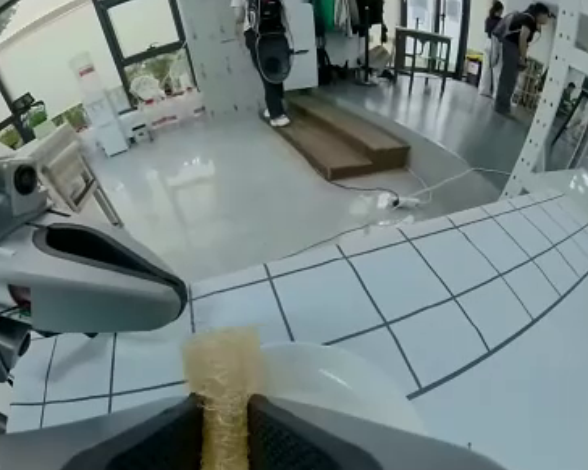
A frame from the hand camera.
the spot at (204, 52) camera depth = 238 cm
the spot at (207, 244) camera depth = 139 cm
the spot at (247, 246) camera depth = 138 cm
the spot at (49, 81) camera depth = 203 cm
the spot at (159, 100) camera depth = 269 cm
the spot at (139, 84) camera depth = 263 cm
